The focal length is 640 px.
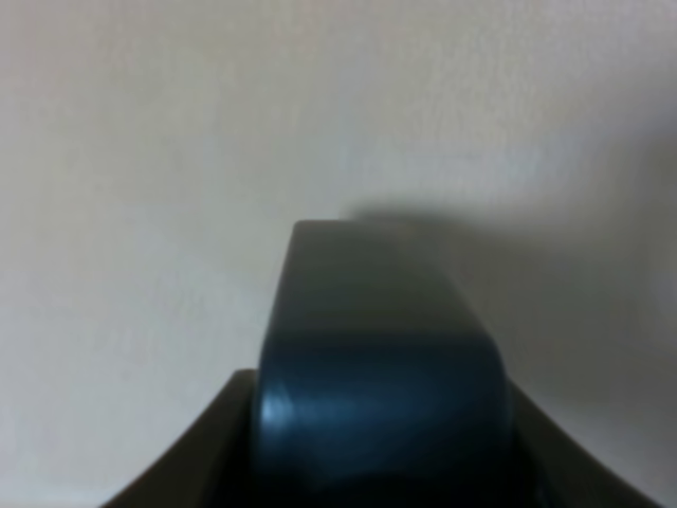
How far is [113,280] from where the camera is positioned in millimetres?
194

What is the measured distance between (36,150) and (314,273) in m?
0.108

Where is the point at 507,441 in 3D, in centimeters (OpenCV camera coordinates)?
(2.5, 2.8, 9.4)

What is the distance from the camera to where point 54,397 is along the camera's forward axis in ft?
0.659

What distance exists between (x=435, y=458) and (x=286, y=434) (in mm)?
21

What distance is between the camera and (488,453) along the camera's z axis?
0.301ft

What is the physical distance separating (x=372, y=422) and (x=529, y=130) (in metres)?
0.126

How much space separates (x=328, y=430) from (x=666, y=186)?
0.487 ft

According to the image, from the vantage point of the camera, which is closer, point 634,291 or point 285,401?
point 285,401

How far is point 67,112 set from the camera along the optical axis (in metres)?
0.185

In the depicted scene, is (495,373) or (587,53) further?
(587,53)

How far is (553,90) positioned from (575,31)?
0.017 meters

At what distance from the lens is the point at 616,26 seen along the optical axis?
0.602ft

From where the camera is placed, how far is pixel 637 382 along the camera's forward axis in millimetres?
200

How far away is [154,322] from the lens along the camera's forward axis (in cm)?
19.7

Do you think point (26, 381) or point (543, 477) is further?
point (26, 381)

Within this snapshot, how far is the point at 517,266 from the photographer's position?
0.642ft

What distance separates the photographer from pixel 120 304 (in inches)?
7.70

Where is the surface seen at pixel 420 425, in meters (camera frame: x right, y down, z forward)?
(0.012, 0.025, 0.090)

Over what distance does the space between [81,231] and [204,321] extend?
45 mm

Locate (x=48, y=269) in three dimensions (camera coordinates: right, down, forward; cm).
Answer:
(-8.6, 0.6, 19.3)
